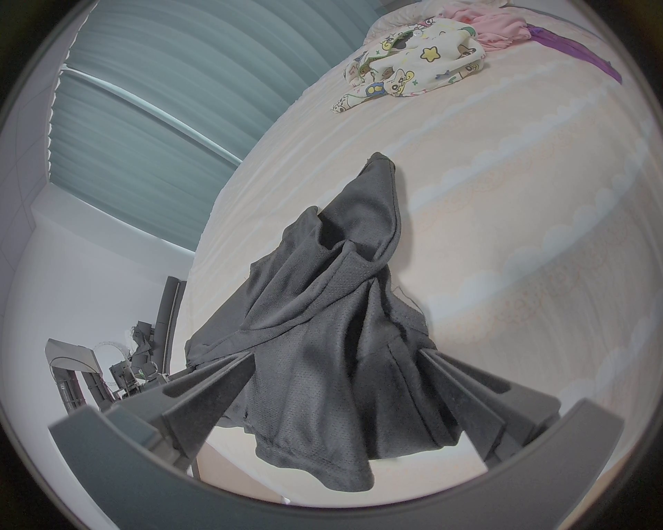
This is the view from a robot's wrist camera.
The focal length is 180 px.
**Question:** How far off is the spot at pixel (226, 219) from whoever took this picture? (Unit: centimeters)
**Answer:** about 59 cm

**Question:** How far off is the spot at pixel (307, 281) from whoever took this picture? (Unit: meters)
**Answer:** about 0.15 m

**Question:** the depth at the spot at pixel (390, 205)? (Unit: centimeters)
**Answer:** about 12 cm

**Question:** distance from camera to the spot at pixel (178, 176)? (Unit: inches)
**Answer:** about 50 in

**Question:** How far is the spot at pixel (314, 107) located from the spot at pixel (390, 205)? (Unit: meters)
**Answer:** about 0.55 m

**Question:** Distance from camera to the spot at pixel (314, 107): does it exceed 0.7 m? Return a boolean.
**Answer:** false

